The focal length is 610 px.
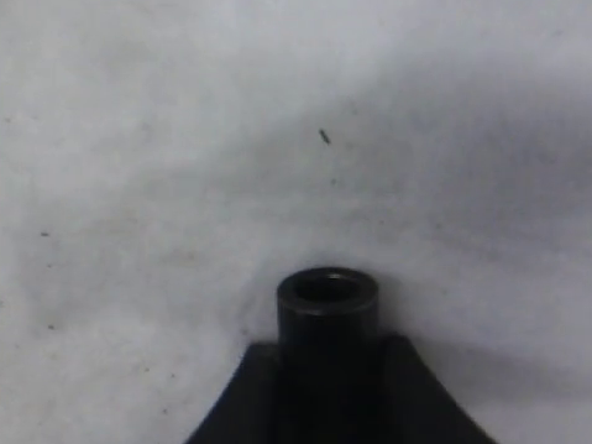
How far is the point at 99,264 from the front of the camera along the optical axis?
4.12 inches

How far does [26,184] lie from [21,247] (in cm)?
1.1

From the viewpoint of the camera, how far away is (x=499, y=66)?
0.09 m

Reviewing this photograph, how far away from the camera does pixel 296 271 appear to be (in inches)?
4.20

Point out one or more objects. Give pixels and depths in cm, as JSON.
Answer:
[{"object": "short black sleeve", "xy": [328, 325], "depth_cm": 9.7}]

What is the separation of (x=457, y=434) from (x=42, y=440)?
0.08 meters

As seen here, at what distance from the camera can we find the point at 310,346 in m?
0.10

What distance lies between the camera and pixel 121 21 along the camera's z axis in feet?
0.29

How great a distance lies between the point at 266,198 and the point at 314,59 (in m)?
0.02

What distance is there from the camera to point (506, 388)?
0.12 metres

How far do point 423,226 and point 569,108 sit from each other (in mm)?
30

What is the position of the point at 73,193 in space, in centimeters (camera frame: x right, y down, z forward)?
(-3.6, -0.5, 10.0)

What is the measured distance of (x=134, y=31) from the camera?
0.09m

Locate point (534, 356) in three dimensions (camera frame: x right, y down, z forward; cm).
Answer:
(4.4, 2.5, 11.3)

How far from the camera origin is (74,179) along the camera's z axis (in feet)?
0.32
